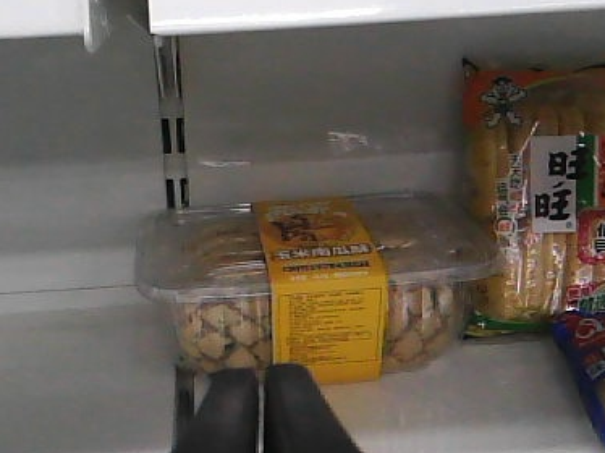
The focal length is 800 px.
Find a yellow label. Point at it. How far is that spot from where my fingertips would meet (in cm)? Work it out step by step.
Where the fingertips would meet: at (259, 424), depth ≈ 12.0 cm
Yellow label: at (329, 277), depth ≈ 49.8 cm
Ahead = object depth - fingertip depth = 49.8 - 12.0 = 37.8 cm
Right of the fingertips ≈ 4.4 cm
Down from the fingertips ≈ 0.2 cm
Straight-line distance = sqrt(ahead^2 + right^2 + down^2) = sqrt(37.8^2 + 4.4^2 + 0.2^2) = 38.1 cm
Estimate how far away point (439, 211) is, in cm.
60.1
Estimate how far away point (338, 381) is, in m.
0.542
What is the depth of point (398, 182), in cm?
64.7
